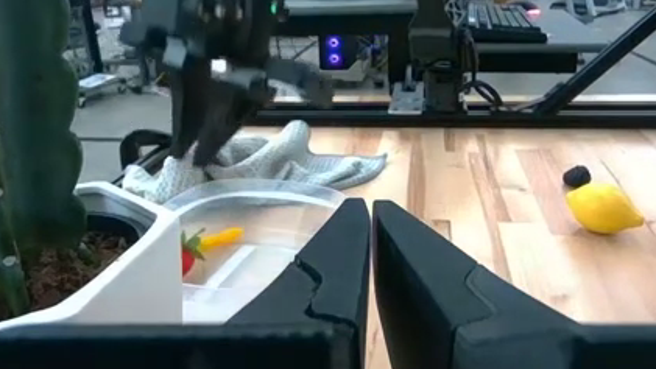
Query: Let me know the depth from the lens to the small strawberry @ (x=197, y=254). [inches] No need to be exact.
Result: Somewhere near 18in.
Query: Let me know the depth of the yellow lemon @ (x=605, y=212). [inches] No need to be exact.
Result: Somewhere near 18in.
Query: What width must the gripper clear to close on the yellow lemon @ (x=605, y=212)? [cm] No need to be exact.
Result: Probably around 5cm.
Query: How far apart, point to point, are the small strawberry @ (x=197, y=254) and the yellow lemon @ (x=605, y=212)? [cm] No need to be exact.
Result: Looks like 38cm.
